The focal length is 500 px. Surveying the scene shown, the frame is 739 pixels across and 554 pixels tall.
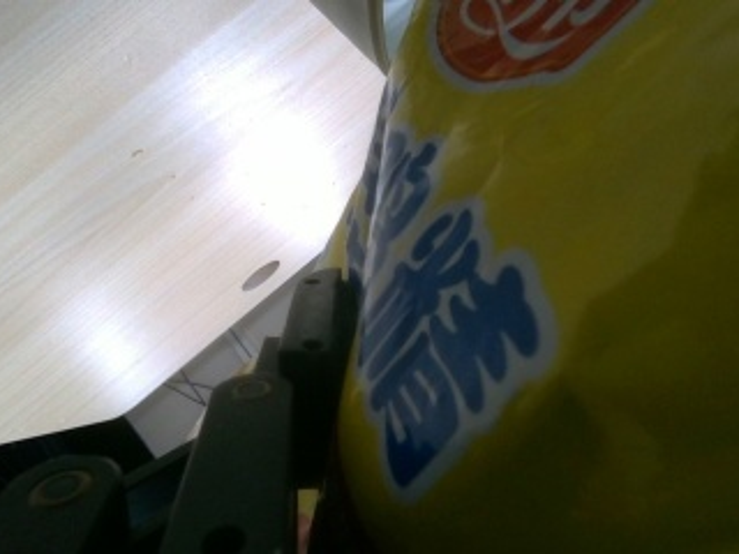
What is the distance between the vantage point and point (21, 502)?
0.06m

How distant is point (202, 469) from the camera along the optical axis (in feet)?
0.21

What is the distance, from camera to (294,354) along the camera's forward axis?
92 millimetres

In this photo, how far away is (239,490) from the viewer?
0.06m

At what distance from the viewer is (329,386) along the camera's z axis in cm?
9.2
